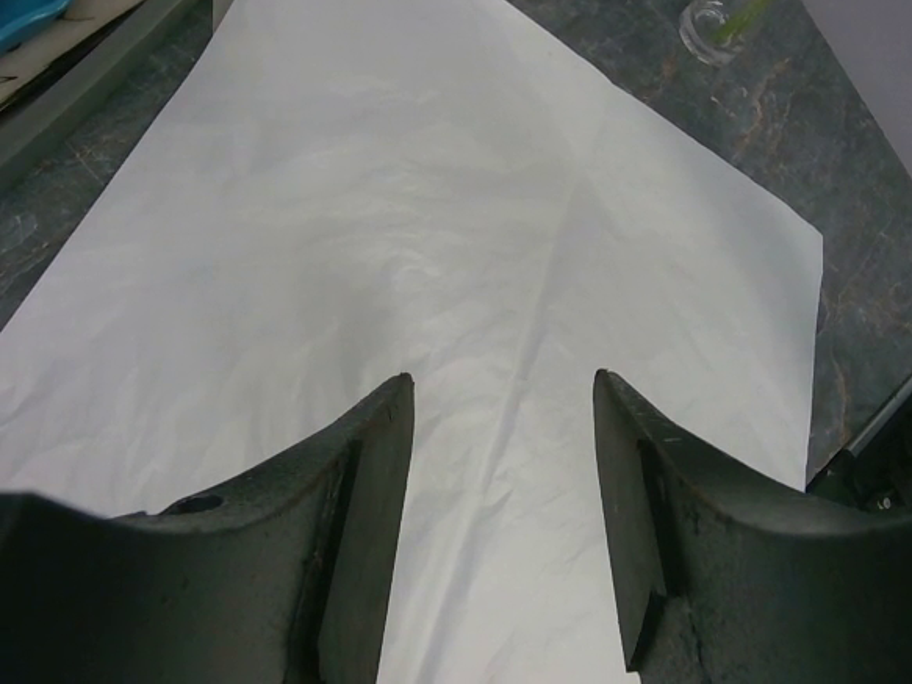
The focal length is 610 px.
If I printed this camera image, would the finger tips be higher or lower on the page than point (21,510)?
higher
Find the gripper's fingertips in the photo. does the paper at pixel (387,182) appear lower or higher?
higher
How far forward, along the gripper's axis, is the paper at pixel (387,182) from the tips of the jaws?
24.4 cm
